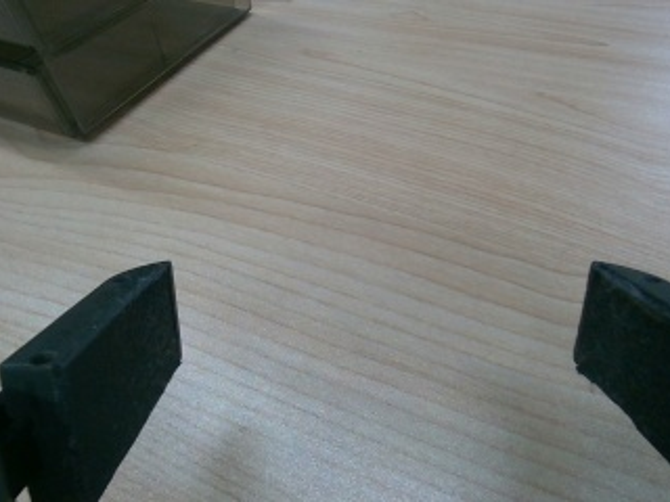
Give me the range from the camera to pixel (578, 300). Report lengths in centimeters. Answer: 13.2
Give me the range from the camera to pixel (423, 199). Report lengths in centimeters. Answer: 16.1
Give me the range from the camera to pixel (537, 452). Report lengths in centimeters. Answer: 10.6
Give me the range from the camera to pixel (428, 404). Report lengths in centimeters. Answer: 11.5
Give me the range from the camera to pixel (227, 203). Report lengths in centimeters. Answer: 16.4
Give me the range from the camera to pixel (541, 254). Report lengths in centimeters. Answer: 14.3
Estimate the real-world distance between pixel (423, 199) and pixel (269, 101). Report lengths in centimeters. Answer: 9.0
